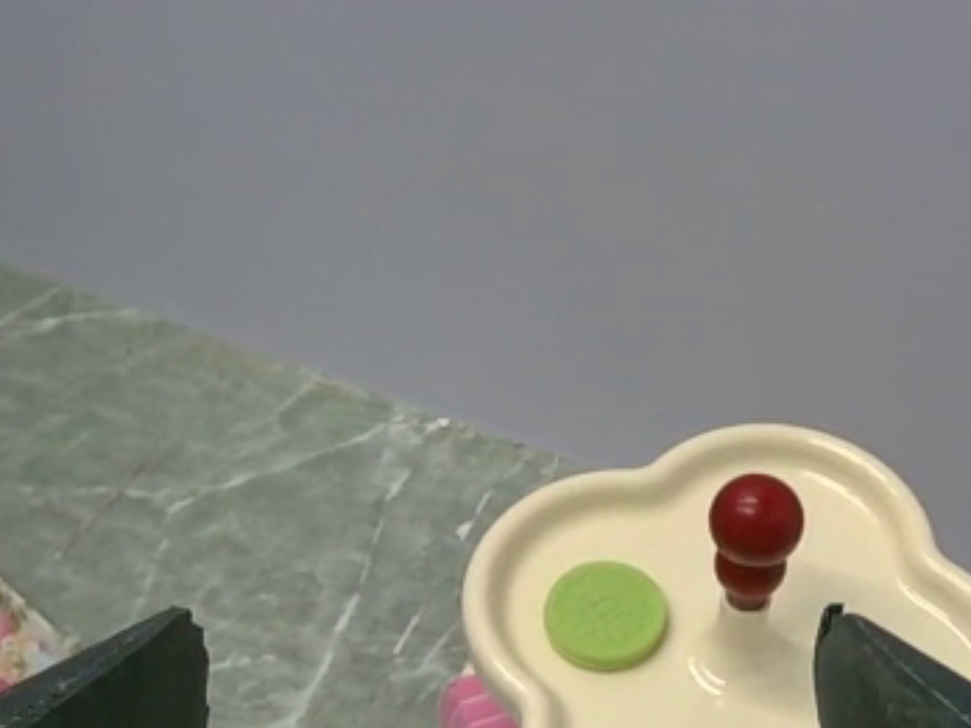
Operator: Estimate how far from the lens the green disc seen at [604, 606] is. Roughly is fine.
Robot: 401 mm
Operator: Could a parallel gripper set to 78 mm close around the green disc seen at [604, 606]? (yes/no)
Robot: Yes
